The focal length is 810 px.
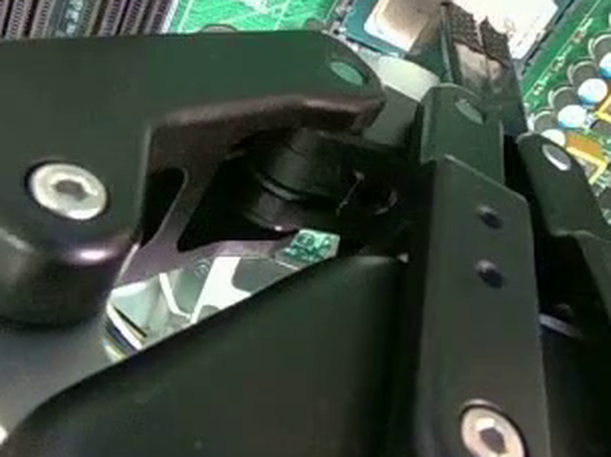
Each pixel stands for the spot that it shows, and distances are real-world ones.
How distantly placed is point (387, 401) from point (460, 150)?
47 millimetres

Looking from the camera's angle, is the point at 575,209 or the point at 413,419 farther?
the point at 575,209

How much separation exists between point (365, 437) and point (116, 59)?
5.1cm

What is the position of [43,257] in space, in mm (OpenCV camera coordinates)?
(-21, 2, 69)

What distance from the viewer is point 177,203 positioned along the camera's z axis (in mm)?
101

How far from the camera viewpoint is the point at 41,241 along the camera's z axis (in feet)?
0.23

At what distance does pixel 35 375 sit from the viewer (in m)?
0.07

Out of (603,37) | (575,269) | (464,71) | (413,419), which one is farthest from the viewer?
(603,37)

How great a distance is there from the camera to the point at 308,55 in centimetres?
11.4

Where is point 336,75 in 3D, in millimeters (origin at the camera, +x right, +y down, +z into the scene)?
(5, -22, 113)

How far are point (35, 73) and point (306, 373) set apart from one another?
4.2 cm

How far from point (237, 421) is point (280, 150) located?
5.3 centimetres

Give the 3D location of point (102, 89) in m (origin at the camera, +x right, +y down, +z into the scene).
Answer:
(-0.021, -0.015, 0.088)

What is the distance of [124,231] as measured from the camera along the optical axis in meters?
0.07

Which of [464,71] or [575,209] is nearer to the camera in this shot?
[575,209]

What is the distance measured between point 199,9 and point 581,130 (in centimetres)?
8.8

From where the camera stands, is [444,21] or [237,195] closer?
[237,195]

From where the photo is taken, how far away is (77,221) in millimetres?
72

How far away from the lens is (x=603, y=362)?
0.09m

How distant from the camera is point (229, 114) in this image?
9.7 cm

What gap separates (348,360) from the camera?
0.253 feet

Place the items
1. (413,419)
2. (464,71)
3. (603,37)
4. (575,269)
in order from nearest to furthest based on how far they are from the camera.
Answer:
(413,419) → (575,269) → (464,71) → (603,37)
